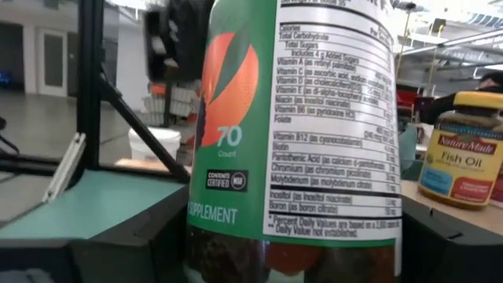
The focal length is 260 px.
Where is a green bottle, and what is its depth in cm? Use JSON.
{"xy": [294, 220], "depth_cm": 5.8}
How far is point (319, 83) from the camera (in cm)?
6.4
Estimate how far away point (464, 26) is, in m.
3.902
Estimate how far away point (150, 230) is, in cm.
6.2
